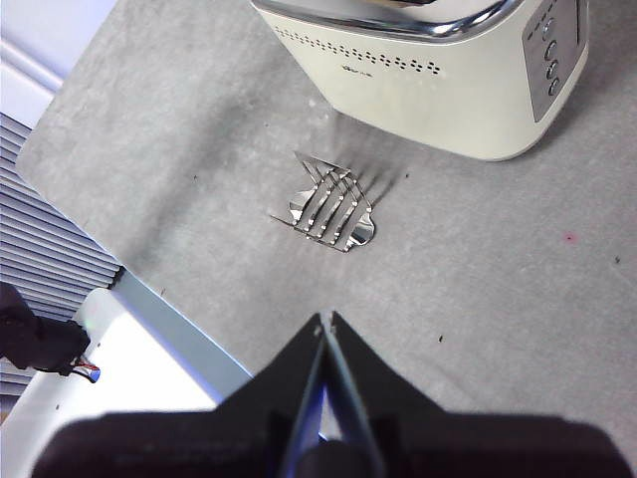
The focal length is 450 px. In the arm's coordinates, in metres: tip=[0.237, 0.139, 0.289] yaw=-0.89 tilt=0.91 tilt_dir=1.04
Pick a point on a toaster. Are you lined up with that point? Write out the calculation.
Toaster: pixel (470, 79)
Going straight down, the gripper lands at: (473, 423)
Error right in the picture ≈ 0.045 m
Error up in the picture ≈ 0.204 m
Picture right, in the arm's axes = (cos(yaw), sin(yaw)) = (cos(-0.89), sin(-0.89)) = (0.629, -0.777)
Picture up, in the arm's axes = (-sin(yaw), cos(yaw)) = (0.777, 0.629)
Move = error right × picture right + error up × picture up = 0.045 × (0.629, -0.777) + 0.204 × (0.777, 0.629) = (0.187, 0.093) m
New position = tip + move = (0.237, 0.139) + (0.187, 0.093) = (0.424, 0.232) m
Length of the move = √(0.187² + 0.093²) = 0.209 m
Lined up (within 0.02 m)? 0.209 ≥ 0.02, so no
